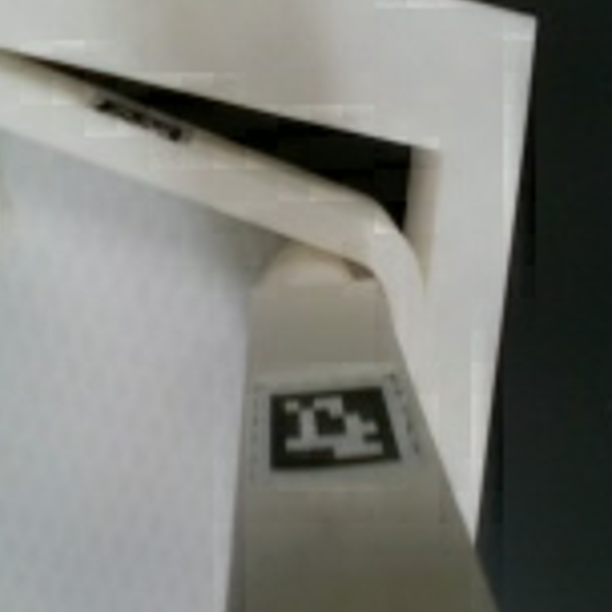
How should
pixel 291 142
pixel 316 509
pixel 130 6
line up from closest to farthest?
pixel 316 509, pixel 130 6, pixel 291 142

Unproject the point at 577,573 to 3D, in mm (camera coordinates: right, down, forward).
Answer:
(88, 49, 203)

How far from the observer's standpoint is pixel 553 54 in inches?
7.10

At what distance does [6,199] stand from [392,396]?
12.2 cm

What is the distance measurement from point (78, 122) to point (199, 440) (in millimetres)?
64

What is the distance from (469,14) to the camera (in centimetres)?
14.8

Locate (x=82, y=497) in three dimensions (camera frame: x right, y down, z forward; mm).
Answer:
(-66, 32, 188)

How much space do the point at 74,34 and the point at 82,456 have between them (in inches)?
2.87

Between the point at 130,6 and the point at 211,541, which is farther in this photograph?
the point at 211,541

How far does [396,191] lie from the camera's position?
181mm

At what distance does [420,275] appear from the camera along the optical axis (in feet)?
0.517

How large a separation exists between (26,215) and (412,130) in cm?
10.5

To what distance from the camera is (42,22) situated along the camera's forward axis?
14.4cm

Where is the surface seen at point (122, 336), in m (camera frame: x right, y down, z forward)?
(-0.052, 0.005, 0.182)

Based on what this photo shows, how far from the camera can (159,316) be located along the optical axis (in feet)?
0.597

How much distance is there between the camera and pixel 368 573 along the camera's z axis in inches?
2.94

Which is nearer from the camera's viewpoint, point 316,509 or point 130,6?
point 316,509

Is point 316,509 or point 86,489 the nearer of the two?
point 316,509

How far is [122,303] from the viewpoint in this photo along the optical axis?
0.593ft

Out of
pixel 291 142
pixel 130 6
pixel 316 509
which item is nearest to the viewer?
pixel 316 509

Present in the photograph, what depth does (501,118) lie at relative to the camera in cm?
15.2
